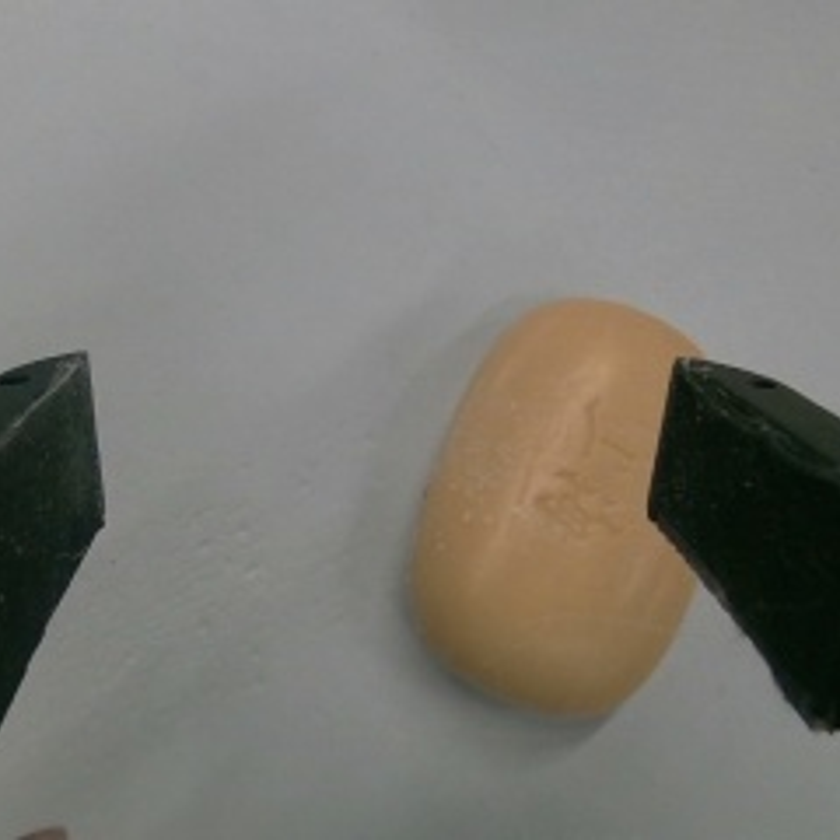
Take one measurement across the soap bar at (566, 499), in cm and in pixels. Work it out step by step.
Physical size ≈ 8.9 cm
Edge pixels: (528, 709), (602, 303)
Apparent size = √((602 - 528)² + (709 - 303)²) = 413 px
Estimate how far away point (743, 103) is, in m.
0.22
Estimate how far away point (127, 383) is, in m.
0.19
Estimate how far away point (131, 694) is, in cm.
16.3
